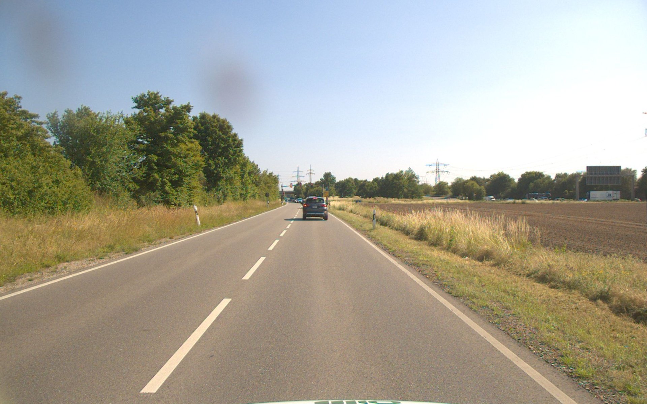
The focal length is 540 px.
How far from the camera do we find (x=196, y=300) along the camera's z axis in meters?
8.04

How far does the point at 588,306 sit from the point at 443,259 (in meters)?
5.96

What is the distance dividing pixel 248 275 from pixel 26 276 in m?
4.27

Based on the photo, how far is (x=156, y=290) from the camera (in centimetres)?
879

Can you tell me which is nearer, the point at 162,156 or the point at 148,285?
the point at 148,285

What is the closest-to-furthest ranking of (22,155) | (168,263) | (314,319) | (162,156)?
(314,319) < (168,263) < (22,155) < (162,156)

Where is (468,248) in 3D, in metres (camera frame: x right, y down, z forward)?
(4.17, 1.42, 16.22)

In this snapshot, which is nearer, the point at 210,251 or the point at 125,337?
the point at 125,337

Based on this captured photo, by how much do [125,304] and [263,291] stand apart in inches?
86.8

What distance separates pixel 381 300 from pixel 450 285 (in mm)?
2068

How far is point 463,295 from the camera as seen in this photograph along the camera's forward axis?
884cm

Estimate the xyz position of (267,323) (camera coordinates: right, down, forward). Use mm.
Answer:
(-749, 1449, 6611)

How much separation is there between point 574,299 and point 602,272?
6.45 ft

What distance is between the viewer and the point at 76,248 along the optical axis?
14039 mm

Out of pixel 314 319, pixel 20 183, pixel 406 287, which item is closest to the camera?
pixel 314 319

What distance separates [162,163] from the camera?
32.6m

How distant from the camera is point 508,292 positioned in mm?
9555

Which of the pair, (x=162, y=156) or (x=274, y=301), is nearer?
(x=274, y=301)

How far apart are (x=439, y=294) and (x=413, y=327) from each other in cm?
245

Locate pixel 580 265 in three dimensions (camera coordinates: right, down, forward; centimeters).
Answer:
(511, 129, 1106)

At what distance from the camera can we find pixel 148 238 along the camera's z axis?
62.6ft

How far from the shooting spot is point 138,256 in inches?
543

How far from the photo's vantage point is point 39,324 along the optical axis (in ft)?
21.3
